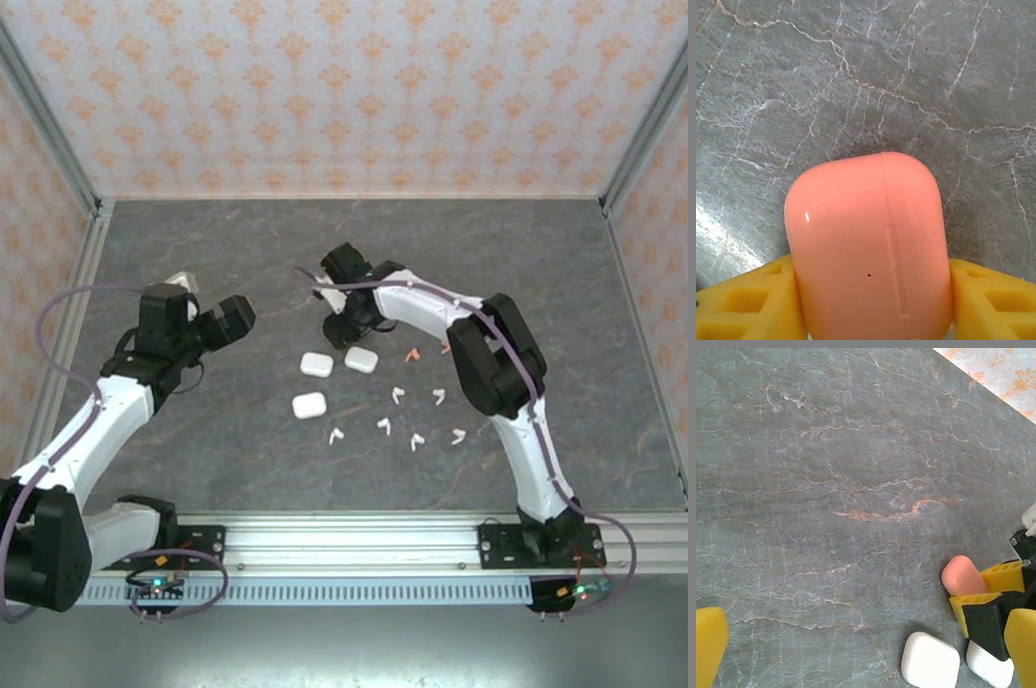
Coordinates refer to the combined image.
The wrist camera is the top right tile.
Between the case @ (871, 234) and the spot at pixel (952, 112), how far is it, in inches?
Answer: Around 2 inches, point to point.
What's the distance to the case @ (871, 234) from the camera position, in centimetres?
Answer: It's roughly 7 centimetres from the lens.
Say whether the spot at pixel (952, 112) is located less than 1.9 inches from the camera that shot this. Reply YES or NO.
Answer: NO.
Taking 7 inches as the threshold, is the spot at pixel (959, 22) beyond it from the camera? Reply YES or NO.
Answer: NO.
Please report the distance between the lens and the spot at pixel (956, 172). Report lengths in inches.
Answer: Roughly 4 inches from the viewpoint.
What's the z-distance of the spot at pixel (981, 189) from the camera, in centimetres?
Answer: Estimated at 9 centimetres.
